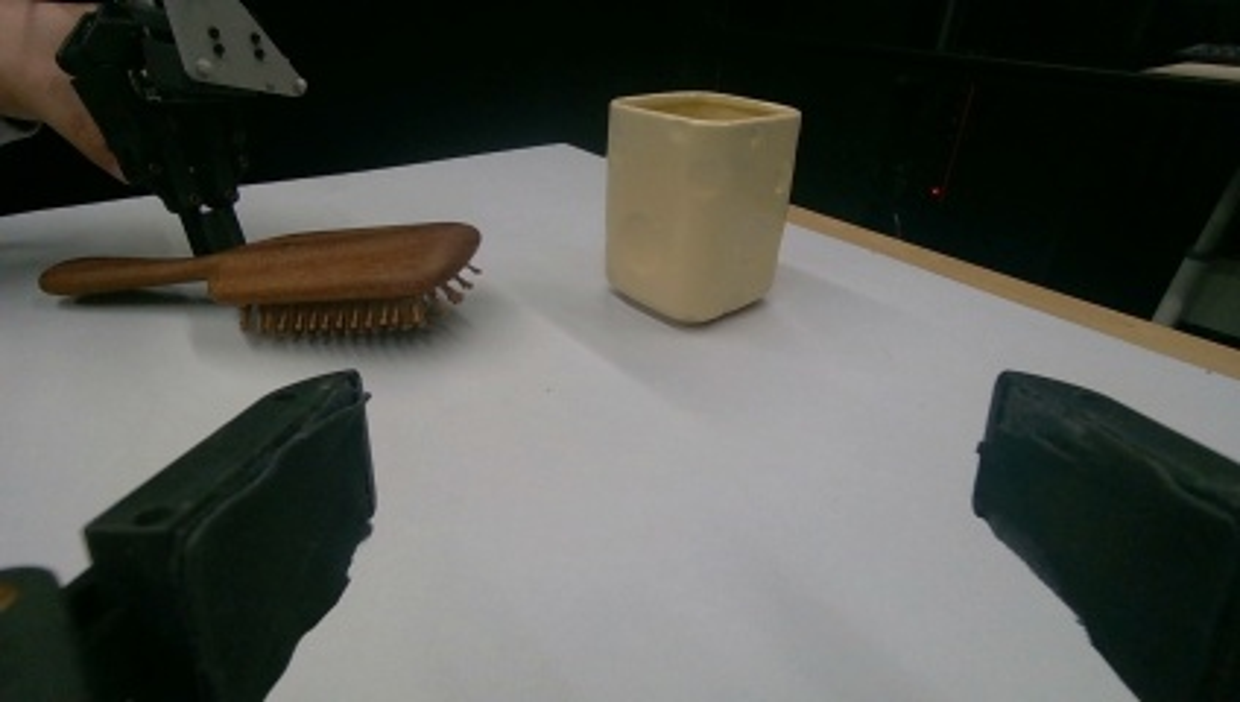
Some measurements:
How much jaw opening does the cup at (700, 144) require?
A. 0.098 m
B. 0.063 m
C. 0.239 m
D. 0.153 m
A
